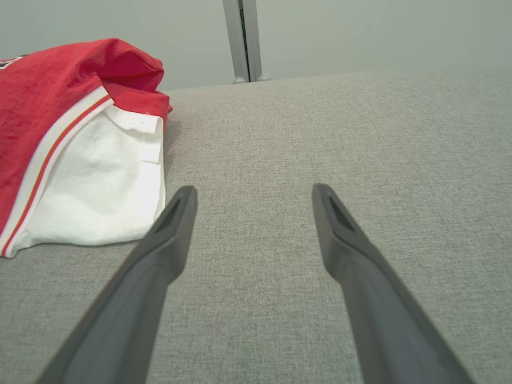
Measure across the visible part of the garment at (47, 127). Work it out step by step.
Physical size ≈ 15.8 cm
Opposite edges: (33, 53), (71, 243)
Size in pixels = √((71 - 33)² + (243 - 53)²) = 194 px
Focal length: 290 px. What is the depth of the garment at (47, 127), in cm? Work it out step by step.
Distance from the camera = focal length · physical size / size in pixels = 290 · 15.8 / 194 = 23.6 cm
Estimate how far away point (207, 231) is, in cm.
21.5
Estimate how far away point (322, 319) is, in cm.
16.4
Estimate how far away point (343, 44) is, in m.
0.72
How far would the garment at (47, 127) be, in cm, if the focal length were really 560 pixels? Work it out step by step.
Distance from the camera = focal length · physical size / size in pixels = 560 · 15.8 / 194 = 45.6 cm
